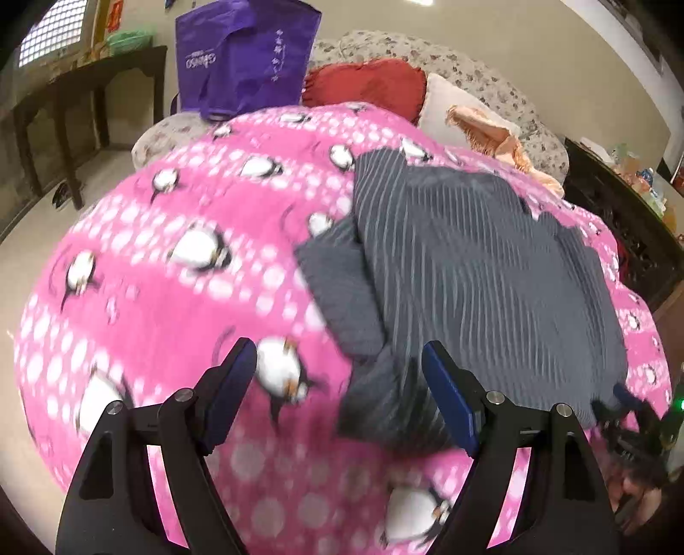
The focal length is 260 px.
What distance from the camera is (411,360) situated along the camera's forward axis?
13.7 cm

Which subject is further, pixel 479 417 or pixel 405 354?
pixel 405 354

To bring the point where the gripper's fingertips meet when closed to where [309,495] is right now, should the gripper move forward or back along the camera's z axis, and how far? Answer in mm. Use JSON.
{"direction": "back", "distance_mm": 22}

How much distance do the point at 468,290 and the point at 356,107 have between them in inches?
14.06

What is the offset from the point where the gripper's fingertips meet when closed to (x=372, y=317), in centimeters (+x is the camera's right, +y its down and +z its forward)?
(2.3, -0.9, 3.9)

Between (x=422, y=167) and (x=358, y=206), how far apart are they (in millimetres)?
150

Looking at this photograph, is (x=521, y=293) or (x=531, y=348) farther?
(x=521, y=293)

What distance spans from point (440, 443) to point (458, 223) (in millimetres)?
240

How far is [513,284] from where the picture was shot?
21.1cm

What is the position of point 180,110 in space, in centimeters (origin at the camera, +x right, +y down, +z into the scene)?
(-45.3, -48.4, 53.6)

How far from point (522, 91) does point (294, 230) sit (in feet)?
3.919

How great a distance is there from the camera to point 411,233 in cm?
20.5

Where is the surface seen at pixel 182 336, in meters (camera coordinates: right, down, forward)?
(-0.100, 0.037, 0.145)

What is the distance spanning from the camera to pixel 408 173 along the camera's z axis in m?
0.284

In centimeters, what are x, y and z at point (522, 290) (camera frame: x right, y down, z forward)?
(17.9, 1.1, 21.1)

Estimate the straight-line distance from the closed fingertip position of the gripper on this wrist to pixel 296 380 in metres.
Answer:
0.044

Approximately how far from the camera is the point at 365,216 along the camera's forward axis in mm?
211

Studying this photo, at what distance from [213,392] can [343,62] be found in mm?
1098

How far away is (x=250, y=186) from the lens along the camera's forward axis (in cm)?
25.3

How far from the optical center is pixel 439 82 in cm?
68.8

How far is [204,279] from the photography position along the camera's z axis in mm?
176

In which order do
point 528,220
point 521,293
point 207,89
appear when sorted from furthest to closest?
point 207,89
point 528,220
point 521,293

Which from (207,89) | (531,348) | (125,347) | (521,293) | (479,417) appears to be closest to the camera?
(479,417)

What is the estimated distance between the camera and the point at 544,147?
77.1cm

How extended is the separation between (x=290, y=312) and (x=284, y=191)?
139 millimetres

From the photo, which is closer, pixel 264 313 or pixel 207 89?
pixel 264 313

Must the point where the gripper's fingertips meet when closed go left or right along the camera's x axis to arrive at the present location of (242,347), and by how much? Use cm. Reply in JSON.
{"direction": "left", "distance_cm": 4.0}
